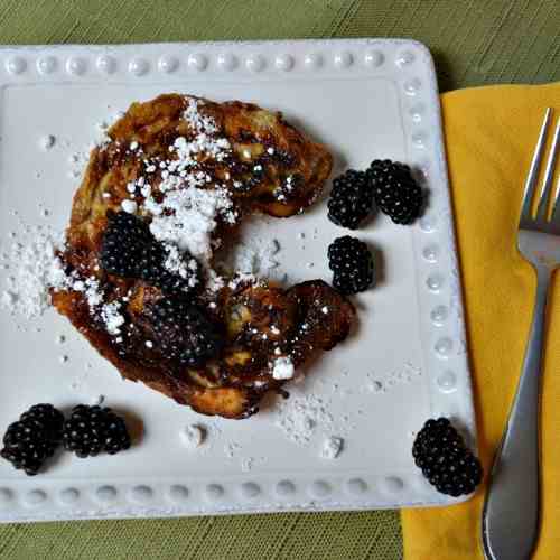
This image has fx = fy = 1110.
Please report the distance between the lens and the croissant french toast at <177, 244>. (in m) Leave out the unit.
0.439
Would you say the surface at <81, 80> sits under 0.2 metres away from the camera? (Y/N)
N.
